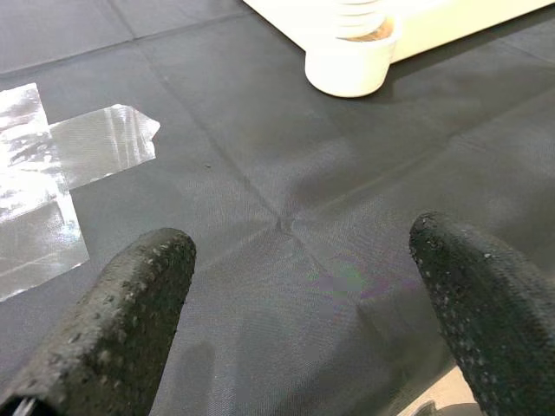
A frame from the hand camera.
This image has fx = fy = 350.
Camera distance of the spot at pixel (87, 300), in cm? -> About 6.2 centimetres.
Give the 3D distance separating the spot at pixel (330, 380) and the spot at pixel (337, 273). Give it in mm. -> ~45 millimetres
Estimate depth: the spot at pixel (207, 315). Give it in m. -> 0.148 metres from the camera.
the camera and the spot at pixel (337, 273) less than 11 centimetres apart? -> no
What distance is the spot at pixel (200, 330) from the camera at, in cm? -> 14.4 centimetres or so.
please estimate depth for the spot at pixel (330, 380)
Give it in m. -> It's about 0.136 metres away.
